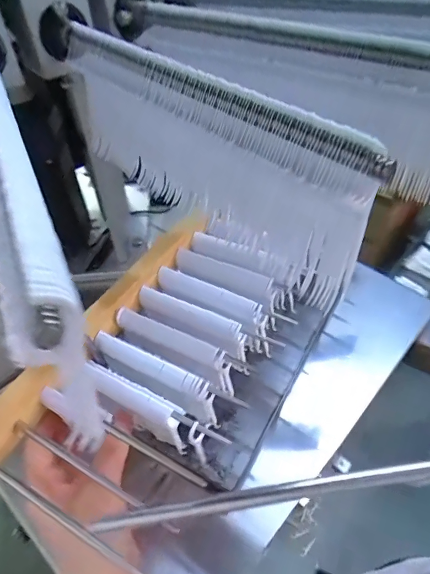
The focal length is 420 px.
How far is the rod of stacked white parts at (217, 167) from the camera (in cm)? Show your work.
Endpoints: (67, 53), (387, 182)
Actual size ~ 17.2 cm
Size in the image = sqrt((387 - 67)**2 + (182 - 53)**2) = 345 px
Distance = focal length * actual size / size in the image = 420 * 17.2 / 345 = 20.9 cm
